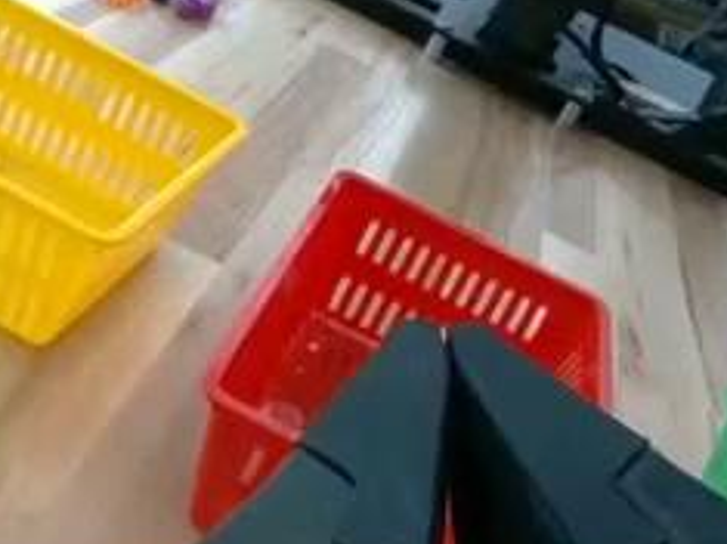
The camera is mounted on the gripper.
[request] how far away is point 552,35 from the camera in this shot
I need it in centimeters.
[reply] 70.8 cm
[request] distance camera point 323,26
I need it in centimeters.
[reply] 67.1 cm
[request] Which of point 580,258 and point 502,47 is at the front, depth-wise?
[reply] Point 580,258
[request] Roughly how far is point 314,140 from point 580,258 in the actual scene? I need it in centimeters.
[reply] 15.6 cm
